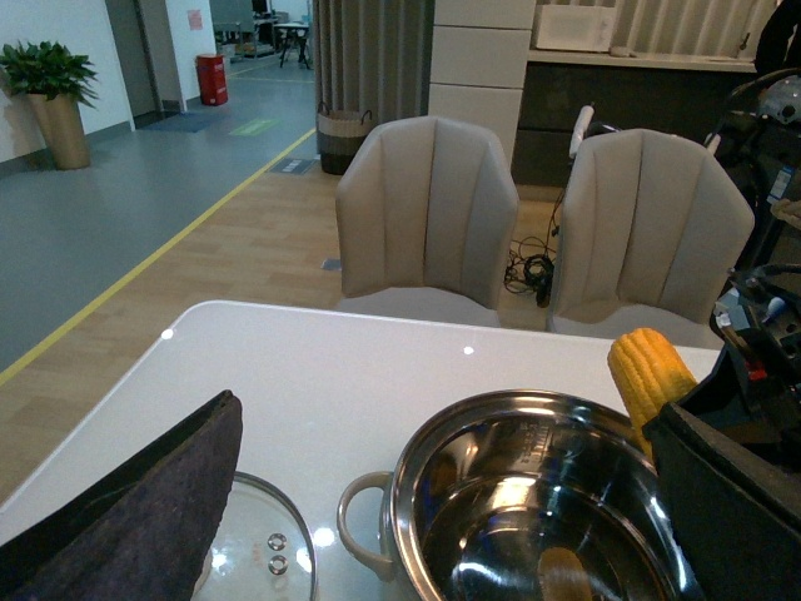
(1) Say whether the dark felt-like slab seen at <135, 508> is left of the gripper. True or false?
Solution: True.
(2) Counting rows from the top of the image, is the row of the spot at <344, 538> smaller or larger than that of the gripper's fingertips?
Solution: Larger.
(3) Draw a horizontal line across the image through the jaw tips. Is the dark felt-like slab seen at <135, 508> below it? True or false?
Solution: True.
